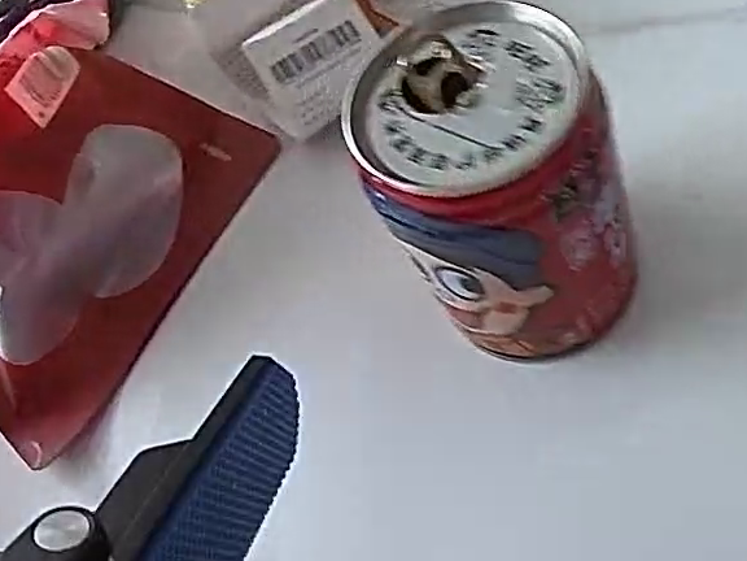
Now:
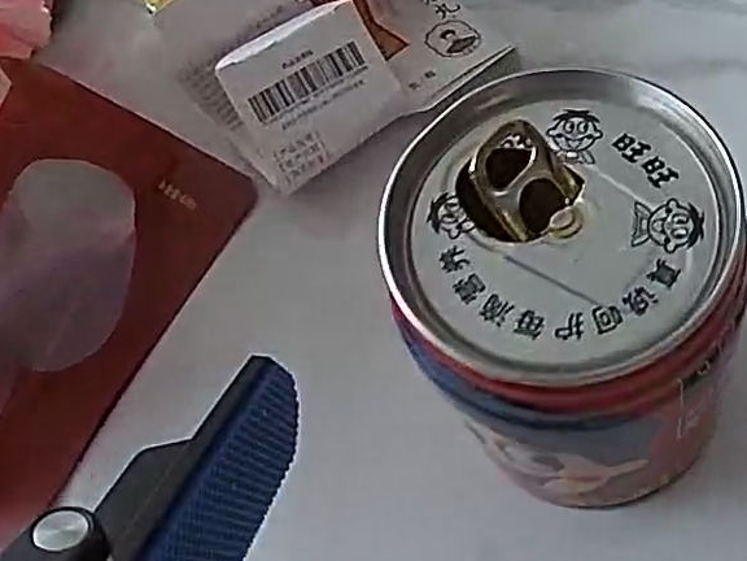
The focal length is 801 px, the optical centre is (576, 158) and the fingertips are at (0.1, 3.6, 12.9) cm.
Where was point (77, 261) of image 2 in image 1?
[133, 205]
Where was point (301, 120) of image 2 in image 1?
[312, 81]
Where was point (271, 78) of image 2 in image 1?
[287, 50]
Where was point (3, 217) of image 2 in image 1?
[76, 166]
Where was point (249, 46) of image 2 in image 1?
[269, 28]
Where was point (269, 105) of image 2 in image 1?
[285, 71]
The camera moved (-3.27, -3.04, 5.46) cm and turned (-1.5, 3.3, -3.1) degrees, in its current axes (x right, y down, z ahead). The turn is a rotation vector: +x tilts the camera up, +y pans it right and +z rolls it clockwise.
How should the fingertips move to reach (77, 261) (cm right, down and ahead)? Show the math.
In image 1: (133, 205)
Lens distortion: too large to triangulate
Depth by eye ≈ 20.9 cm
Right of the camera ≈ -15.3 cm
Down from the camera ≈ 3.2 cm
Offset = (right, down, depth) − fingertips = (-15.3, 3.2, 20.9) − (0.1, 3.6, 12.9) = (-15.4, -0.4, 8.0) cm
If I closed now, would that point be between the fingertips? no
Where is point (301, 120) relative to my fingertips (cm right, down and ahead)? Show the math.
In image 1: (312, 81)
Lens distortion: small
With the camera's turn undone = (312, 81) rotated by (1.5, -3.3, 3.1) degrees = (264, 42)
Disparity in y = 42 − 120 = -78 px
Pixels from centre = 42 − 158 = -116 px
Depth = (focal length × move down − pixels from centre × move ahead) / disparity = (801 × (-3.04) − (-116) × 5.46) / (-78) = (-2435.04 − (-633.36)) / (-78) = -1801.68 / (-78) = 23.1 cm
Right of the camera ≈ -8.3 cm
Down from the camera ≈ -1.2 cm
Offset = (right, down, depth) − fingertips = (-8.3, -1.2, 23.1) − (0.1, 3.6, 12.9) = (-8.4, -4.8, 10.2) cm
If I closed now, would that point be between the fingertips? no
